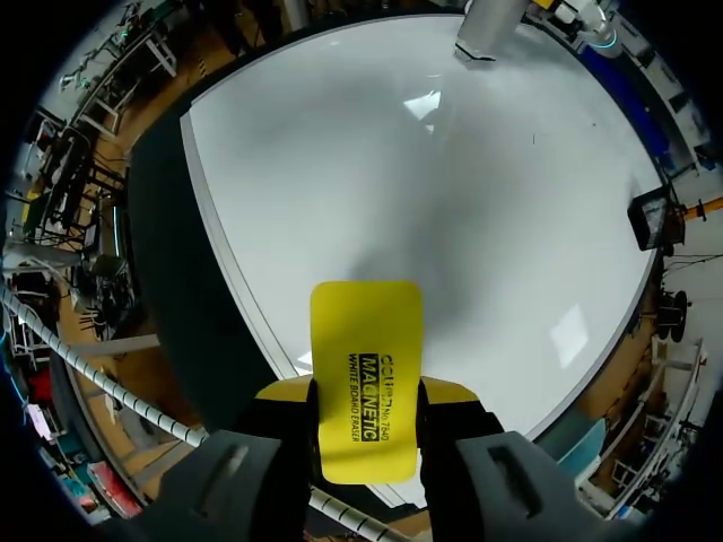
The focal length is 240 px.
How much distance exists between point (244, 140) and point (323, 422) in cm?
25.0

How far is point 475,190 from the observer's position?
0.598 feet

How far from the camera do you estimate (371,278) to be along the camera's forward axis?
17.7cm

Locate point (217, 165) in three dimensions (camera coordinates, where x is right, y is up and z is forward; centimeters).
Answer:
(-15.3, 11.4, 18.9)

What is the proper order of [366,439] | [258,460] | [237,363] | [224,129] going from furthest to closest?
[224,129]
[237,363]
[366,439]
[258,460]

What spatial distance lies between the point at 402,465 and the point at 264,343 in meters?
0.138

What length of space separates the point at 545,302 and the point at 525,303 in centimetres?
2.5

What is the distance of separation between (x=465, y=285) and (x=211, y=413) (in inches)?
10.43

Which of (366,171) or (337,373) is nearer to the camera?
(337,373)

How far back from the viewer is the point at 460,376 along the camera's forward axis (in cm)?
17.0

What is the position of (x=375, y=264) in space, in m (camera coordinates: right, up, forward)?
(0.006, 0.009, 0.178)

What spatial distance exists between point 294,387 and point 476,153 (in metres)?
0.231

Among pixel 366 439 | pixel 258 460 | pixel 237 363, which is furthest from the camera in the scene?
pixel 237 363

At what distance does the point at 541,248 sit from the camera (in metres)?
0.177

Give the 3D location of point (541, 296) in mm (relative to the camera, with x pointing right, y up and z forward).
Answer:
(158, -18, 174)

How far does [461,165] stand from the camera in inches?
7.26

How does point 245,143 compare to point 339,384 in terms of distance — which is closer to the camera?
point 339,384

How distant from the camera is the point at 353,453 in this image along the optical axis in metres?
0.083

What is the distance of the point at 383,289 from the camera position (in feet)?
0.315

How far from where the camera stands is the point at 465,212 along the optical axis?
0.592 feet

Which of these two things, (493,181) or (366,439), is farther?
(493,181)

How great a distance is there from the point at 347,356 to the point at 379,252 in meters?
0.102

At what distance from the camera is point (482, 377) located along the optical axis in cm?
16.9
